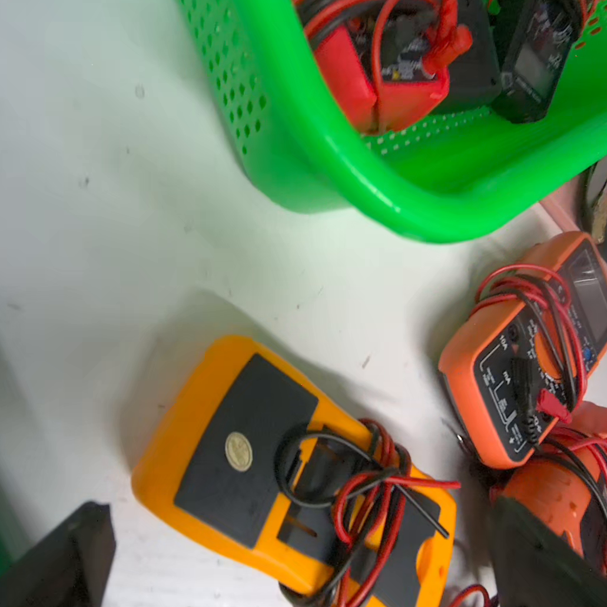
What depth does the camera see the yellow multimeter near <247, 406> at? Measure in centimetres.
Estimated at 14.6 cm.

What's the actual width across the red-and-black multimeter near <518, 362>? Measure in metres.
About 0.081 m, judging by the image.

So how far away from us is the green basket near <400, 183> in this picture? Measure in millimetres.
Maybe 115 mm.

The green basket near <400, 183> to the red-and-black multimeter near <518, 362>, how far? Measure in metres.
About 0.160 m apart.

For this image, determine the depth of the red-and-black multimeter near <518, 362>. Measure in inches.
The camera is 8.9 in from the red-and-black multimeter near <518, 362>.

